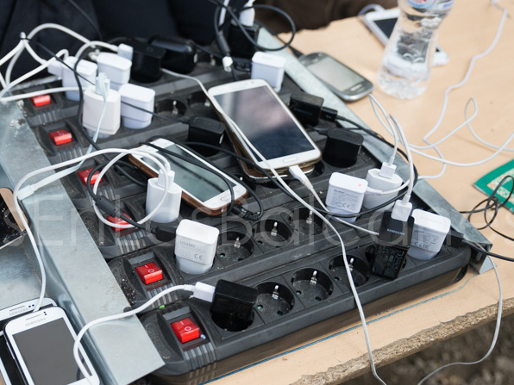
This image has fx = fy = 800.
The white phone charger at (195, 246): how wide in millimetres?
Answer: ~43 millimetres
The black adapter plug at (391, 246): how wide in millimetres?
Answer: ~28 millimetres
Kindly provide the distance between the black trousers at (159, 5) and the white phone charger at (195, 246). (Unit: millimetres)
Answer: ~658 millimetres
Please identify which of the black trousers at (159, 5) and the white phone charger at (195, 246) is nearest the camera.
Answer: the white phone charger
